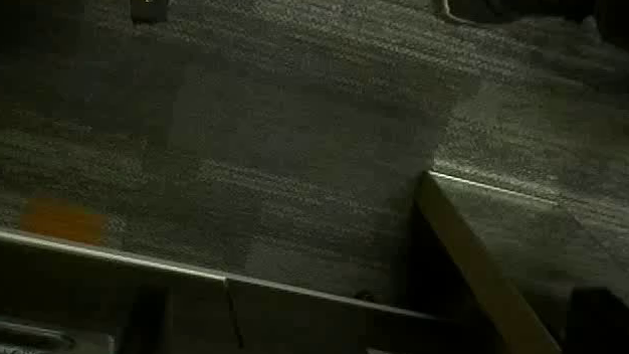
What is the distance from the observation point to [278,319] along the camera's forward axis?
1.029 m

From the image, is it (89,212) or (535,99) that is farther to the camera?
(535,99)

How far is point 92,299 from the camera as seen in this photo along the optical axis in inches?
36.88

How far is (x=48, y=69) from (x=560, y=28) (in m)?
0.869

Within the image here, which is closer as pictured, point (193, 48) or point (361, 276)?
point (193, 48)

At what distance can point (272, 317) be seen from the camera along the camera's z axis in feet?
3.386

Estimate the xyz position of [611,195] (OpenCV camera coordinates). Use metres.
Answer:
(0.548, 0.037, 1.447)

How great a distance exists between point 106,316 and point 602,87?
3.177 ft

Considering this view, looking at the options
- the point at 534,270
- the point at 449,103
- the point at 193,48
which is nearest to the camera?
the point at 534,270

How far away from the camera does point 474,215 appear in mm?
1200

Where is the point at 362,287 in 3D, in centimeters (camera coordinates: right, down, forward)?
(8.6, 20.4, 136.8)

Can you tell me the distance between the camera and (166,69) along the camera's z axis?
3.938ft

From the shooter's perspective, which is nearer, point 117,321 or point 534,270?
point 117,321

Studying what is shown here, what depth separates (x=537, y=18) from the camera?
132.0cm

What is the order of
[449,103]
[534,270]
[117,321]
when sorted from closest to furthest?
[117,321]
[534,270]
[449,103]

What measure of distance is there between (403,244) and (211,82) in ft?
1.506

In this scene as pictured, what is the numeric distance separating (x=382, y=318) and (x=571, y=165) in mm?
504

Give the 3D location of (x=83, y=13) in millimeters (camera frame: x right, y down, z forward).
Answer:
(-365, -259, 1146)

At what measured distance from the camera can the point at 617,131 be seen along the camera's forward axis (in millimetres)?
1415

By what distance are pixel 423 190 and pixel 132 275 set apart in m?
0.551

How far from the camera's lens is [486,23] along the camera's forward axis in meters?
1.308

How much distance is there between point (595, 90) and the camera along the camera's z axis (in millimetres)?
1384

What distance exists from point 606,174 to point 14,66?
1.069m
